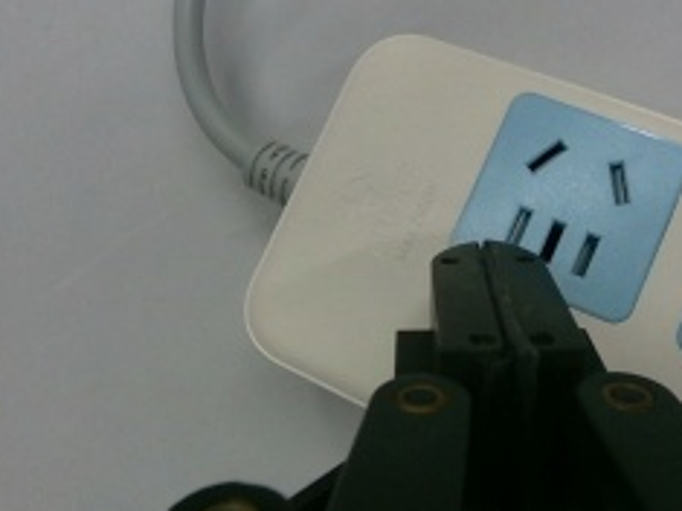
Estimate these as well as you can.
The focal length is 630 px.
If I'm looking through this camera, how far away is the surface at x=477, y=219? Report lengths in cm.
Around 11 cm.
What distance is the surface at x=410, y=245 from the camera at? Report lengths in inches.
That's 5 in.
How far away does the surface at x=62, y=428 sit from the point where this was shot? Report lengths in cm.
Approximately 17 cm.
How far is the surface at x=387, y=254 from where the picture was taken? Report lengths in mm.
Looks like 117 mm.
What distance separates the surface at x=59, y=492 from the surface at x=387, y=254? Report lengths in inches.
Around 4 in, point to point.
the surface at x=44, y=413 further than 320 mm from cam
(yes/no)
No.
